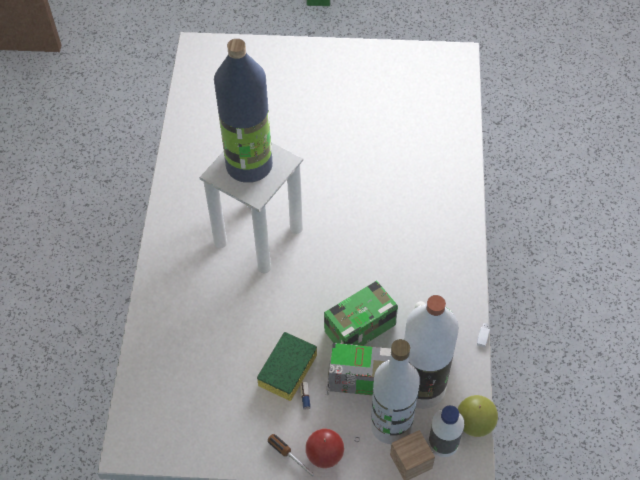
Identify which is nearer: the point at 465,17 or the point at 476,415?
the point at 476,415

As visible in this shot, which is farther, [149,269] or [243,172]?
[149,269]

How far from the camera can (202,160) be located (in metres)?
2.192

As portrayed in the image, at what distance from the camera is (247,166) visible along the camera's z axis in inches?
72.22

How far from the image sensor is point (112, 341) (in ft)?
9.196

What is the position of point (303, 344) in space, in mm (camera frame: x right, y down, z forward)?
(-31, 195, 1903)

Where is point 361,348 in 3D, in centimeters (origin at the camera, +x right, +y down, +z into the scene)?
(7.5, 19.7, 185.1)

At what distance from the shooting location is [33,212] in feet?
9.996

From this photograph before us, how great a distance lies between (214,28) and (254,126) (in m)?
1.810

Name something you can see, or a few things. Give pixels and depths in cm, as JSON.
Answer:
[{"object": "box", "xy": [355, 367], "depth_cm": 183.0}]

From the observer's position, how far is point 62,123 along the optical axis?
127.47 inches

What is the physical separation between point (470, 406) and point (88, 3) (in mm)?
2328

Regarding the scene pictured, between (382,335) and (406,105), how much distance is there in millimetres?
585

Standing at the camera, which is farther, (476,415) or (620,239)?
(620,239)

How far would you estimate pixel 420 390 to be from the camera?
5.922ft

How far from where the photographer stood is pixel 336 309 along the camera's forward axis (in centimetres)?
189.7

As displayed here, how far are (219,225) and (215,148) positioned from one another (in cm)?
27.1

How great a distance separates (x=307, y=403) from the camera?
1.860m
